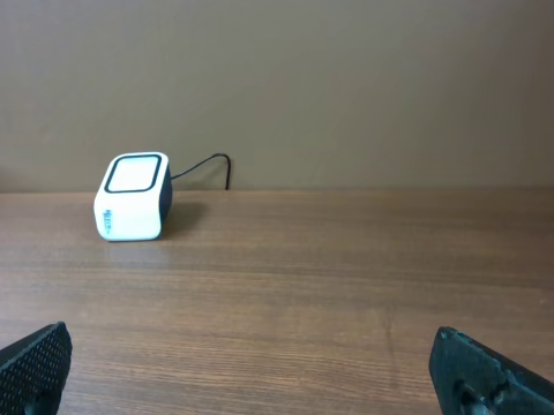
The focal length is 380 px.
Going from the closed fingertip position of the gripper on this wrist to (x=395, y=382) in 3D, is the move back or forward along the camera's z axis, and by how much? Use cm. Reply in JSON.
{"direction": "forward", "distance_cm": 19.8}

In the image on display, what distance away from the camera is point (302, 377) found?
0.977ft

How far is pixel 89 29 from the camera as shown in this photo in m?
0.536

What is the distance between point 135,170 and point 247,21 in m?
0.262

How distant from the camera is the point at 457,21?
506 mm

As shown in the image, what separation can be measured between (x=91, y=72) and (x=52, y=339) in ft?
1.935

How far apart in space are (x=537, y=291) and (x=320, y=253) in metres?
0.217

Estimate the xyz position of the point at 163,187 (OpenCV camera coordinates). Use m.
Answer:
(-0.157, -0.028, 0.507)

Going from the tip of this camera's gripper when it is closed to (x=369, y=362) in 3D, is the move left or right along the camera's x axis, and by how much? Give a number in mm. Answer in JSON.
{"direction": "right", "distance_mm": 82}

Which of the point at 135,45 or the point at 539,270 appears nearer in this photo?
the point at 539,270

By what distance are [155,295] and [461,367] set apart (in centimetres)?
35.7

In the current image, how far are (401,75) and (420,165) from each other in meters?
0.142

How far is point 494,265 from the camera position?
0.422m

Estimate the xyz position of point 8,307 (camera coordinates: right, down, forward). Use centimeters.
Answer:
(-28.8, 10.7, 37.9)

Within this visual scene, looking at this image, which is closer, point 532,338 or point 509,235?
point 532,338

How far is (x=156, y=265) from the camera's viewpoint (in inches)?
17.34

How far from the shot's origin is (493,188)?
0.596m

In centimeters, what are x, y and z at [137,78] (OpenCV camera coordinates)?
(-21.6, -20.0, 56.4)

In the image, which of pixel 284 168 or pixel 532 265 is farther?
pixel 284 168

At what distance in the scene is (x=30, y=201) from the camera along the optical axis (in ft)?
2.050

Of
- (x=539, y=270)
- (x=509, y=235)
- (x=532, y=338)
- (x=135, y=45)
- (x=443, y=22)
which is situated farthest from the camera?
(x=135, y=45)

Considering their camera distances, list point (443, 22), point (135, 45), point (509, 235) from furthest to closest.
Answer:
1. point (135, 45)
2. point (443, 22)
3. point (509, 235)

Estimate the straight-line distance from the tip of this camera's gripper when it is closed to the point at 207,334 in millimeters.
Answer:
265

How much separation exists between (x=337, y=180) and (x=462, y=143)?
0.623 ft

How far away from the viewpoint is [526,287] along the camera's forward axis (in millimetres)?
388

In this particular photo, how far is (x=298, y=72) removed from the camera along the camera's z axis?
0.546 meters

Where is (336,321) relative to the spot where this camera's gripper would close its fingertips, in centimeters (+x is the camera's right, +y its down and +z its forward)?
(6.2, 7.1, 25.9)
